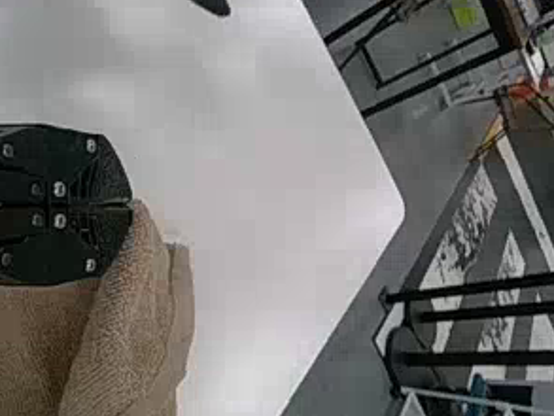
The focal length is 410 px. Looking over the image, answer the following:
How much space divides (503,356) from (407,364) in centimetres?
44.5

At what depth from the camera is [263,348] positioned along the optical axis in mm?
406

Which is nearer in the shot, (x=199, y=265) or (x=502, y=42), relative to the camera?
(x=199, y=265)

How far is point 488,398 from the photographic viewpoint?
87.88 inches

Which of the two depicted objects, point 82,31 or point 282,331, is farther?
point 282,331

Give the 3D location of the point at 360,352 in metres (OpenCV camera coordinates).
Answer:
(0.376, 0.655, 1.871)

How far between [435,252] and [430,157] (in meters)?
0.74

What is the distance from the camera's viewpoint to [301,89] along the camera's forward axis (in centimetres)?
56.4

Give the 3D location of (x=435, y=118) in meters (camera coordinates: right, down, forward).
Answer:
(1.275, -0.722, 3.303)

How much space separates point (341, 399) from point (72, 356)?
5.324 feet

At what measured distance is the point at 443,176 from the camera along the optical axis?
3.10 m

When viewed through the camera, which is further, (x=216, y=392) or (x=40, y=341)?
(x=216, y=392)

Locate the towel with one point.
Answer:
(137,326)

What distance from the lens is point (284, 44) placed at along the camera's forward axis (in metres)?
0.56

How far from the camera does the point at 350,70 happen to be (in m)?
2.45

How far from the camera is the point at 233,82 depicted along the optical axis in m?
0.47

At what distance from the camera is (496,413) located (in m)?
2.14

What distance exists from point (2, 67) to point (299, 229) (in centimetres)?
32.7
